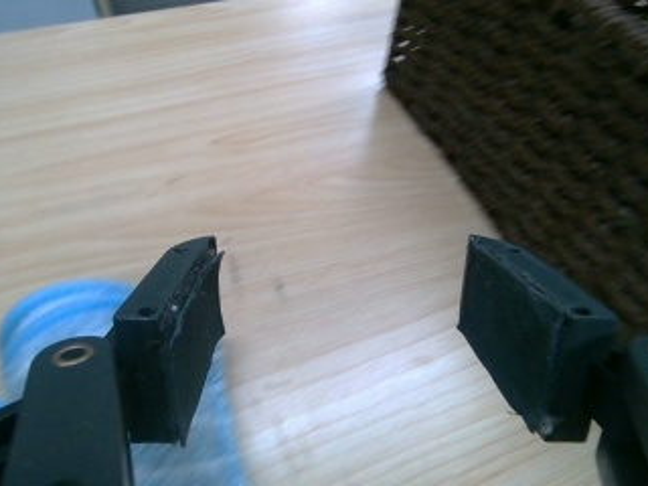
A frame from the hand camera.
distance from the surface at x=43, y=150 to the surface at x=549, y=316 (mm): 302
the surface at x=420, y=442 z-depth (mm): 192
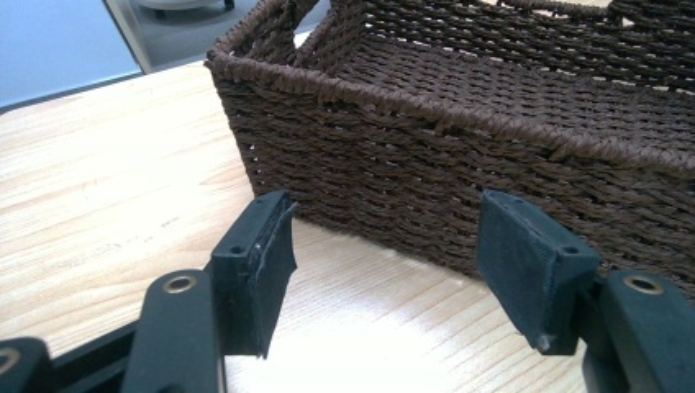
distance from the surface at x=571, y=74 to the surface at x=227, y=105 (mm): 327
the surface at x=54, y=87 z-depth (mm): 1249
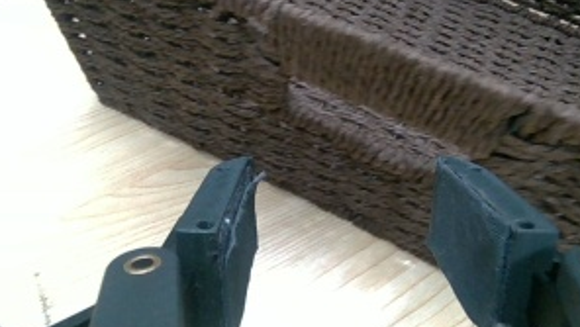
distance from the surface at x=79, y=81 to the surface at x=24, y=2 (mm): 114
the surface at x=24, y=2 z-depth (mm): 344
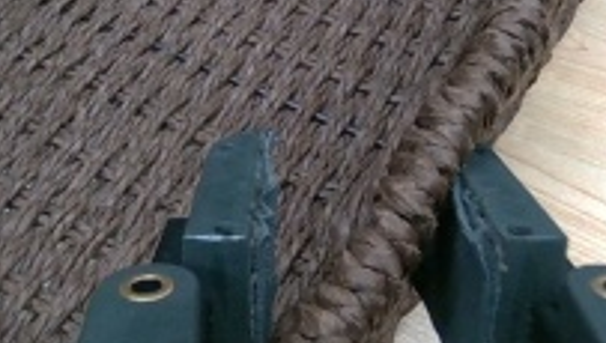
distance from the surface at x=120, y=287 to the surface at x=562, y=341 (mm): 46
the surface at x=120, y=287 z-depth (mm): 68
